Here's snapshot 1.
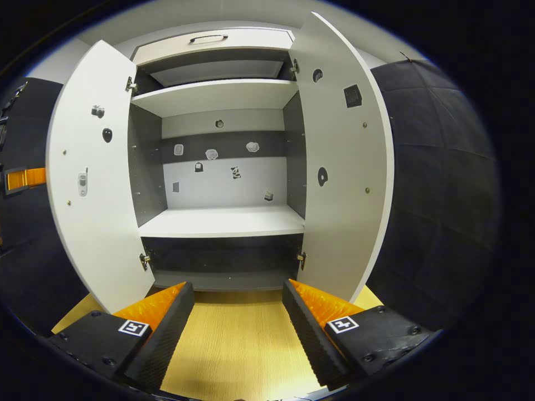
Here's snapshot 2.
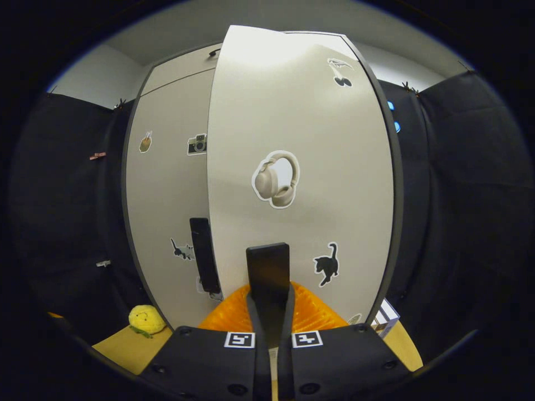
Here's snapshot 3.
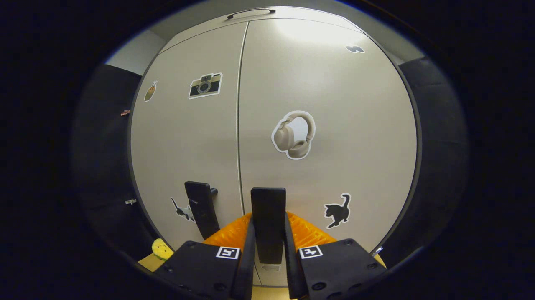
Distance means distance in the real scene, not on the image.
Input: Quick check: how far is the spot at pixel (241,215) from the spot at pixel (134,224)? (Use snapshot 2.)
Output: 8.5 inches
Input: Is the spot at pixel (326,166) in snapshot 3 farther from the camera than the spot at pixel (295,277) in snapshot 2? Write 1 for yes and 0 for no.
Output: 0
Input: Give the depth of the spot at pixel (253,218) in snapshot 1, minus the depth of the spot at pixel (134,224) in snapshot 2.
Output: 11.3 inches
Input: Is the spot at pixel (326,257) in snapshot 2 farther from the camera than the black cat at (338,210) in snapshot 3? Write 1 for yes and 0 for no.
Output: 1
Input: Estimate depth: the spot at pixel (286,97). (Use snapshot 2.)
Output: 5.5 inches
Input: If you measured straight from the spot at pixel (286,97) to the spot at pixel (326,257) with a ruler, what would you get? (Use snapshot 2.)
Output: 7.0 inches
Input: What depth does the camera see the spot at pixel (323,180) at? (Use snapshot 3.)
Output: 5.3 inches
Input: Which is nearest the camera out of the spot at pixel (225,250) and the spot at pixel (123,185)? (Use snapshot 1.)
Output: the spot at pixel (123,185)
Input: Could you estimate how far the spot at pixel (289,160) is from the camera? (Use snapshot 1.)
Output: 24.5 inches
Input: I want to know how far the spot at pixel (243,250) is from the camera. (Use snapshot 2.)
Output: 5.5 inches
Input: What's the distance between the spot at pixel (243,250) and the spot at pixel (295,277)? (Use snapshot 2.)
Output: 2.4 inches
